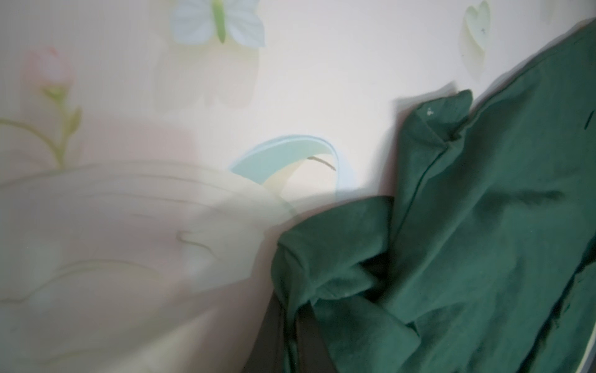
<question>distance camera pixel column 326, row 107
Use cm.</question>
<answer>about 11.3 cm</answer>
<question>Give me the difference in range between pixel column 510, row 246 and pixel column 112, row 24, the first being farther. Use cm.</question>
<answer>about 11.2 cm</answer>
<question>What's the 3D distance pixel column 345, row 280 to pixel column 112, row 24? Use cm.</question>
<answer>about 14.3 cm</answer>
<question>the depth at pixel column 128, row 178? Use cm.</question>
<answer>about 8.0 cm</answer>
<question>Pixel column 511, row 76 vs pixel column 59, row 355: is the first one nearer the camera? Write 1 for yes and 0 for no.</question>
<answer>0</answer>
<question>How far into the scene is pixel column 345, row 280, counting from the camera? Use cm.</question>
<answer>about 11.1 cm</answer>
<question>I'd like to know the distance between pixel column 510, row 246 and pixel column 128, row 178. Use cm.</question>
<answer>about 28.6 cm</answer>
